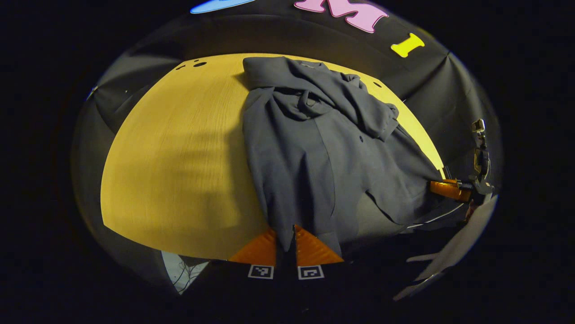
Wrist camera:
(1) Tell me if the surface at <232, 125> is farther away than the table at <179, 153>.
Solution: Yes.
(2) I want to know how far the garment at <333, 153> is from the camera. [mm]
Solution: 196 mm.
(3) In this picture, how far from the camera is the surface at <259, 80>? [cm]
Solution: 23.8 cm.
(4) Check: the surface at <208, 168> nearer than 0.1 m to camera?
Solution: No.
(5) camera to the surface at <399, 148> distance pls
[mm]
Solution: 239 mm.
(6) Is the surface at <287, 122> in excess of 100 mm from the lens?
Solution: Yes.
